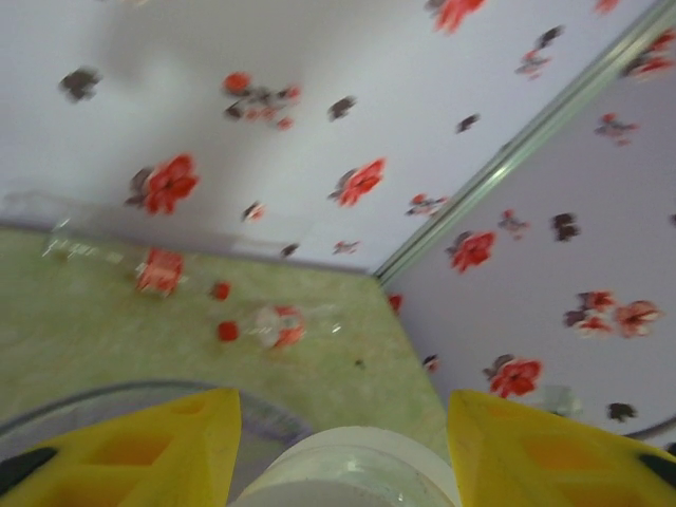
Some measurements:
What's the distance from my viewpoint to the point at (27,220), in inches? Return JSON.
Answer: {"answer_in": 21.4}
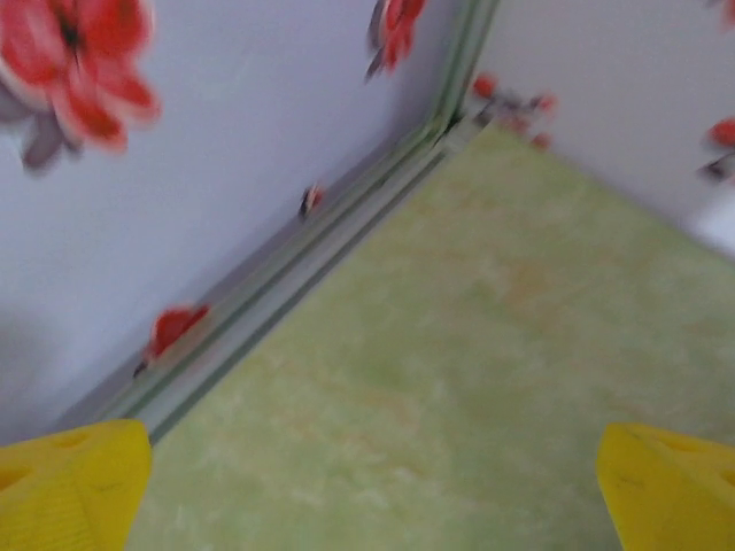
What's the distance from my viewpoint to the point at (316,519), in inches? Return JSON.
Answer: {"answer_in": 11.7}
